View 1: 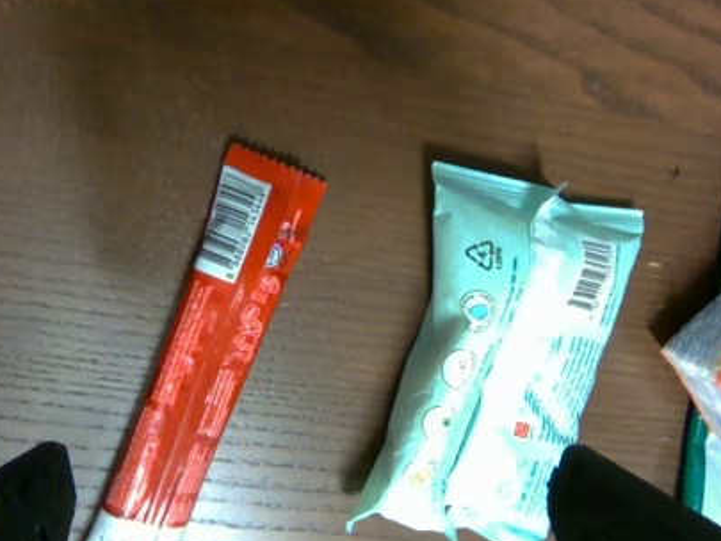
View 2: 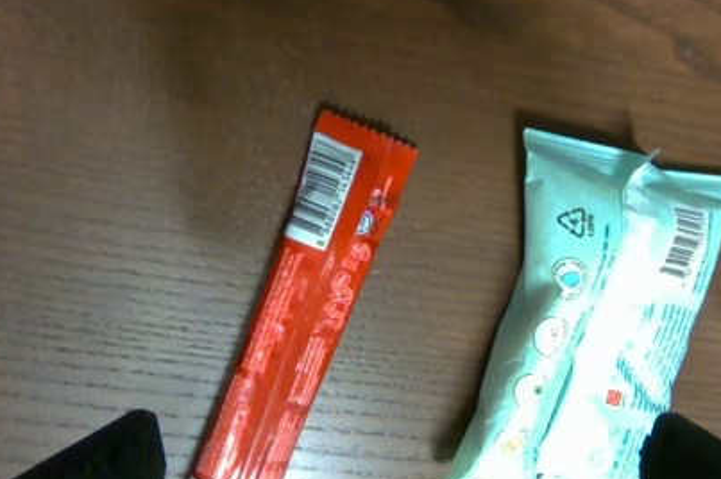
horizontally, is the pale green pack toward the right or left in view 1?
right
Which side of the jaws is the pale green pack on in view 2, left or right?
right
